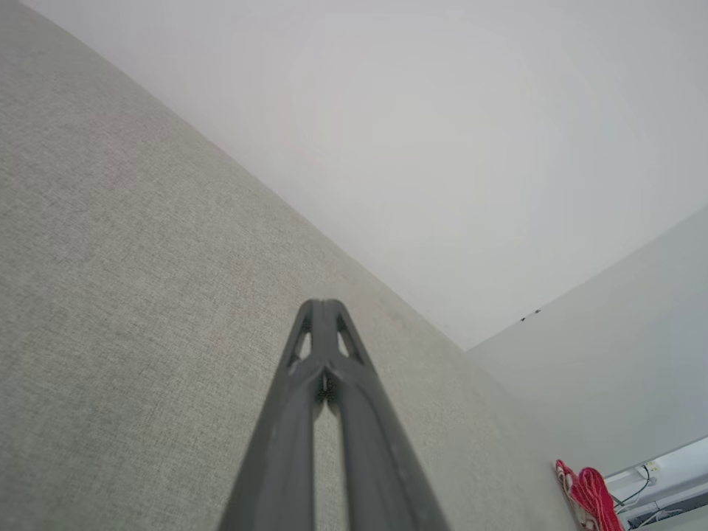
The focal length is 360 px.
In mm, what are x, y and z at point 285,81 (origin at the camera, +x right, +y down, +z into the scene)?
(-113, -300, 569)

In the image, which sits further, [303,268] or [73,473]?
[303,268]

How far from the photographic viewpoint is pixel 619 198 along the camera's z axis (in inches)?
27.87

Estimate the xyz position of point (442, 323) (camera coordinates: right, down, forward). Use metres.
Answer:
(0.208, 0.137, 0.888)

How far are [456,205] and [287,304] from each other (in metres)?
0.494

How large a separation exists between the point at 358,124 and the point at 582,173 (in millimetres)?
420

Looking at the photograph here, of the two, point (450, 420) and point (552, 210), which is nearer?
point (450, 420)

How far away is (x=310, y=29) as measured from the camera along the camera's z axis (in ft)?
1.734

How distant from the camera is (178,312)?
230mm

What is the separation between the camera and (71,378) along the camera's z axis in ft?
0.548

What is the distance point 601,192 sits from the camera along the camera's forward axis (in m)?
0.701

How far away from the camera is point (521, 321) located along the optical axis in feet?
2.862

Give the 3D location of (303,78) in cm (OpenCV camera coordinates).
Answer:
(-8.2, -30.3, 56.8)

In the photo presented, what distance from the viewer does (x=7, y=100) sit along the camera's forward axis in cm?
23.2

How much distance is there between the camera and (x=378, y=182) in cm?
67.8

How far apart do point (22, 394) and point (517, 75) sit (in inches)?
27.49

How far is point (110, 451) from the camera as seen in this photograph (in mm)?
165

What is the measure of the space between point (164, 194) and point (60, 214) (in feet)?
0.302

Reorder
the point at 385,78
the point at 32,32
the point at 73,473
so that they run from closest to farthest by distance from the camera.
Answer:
the point at 73,473
the point at 32,32
the point at 385,78

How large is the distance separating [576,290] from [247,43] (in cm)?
80.8

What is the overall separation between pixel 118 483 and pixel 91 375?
0.054 meters

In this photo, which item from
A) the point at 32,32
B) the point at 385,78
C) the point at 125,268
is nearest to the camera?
the point at 125,268

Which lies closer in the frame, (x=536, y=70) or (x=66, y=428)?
(x=66, y=428)
